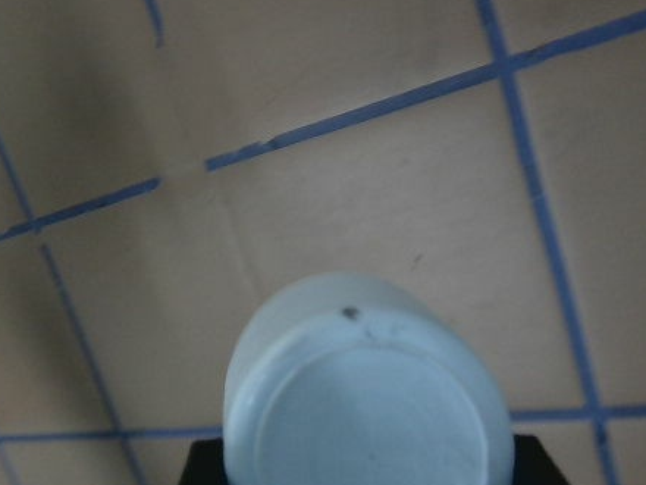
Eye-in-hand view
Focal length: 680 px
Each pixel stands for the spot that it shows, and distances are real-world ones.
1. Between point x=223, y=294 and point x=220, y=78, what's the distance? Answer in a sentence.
distance from point x=223, y=294 to point x=220, y=78 is roughly 0.187 m
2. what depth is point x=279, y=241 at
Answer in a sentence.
Looking through the camera, point x=279, y=241 is about 0.543 m away.
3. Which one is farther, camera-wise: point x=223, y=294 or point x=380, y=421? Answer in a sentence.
Of point x=223, y=294 and point x=380, y=421, the camera is farther from point x=223, y=294.
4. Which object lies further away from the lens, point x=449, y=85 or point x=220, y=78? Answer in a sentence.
As for point x=449, y=85 and point x=220, y=78, the farther away is point x=220, y=78.
